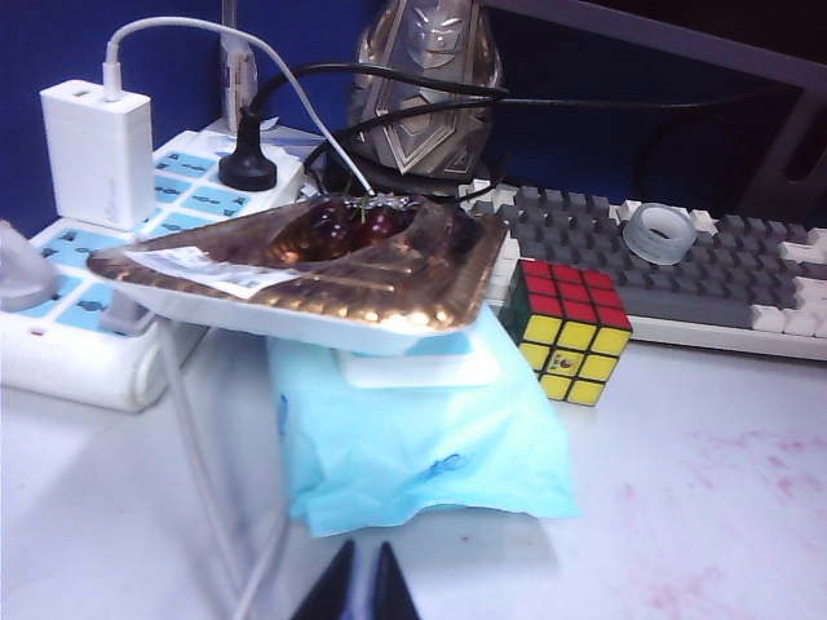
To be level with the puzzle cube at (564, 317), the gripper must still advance 20 cm.
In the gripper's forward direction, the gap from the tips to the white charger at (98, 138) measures 24 cm.
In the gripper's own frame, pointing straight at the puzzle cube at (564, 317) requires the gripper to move down.
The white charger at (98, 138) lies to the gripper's left.
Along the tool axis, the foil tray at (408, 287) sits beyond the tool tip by 13 cm.
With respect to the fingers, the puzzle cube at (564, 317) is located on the right.
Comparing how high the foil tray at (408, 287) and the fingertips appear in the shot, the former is higher.
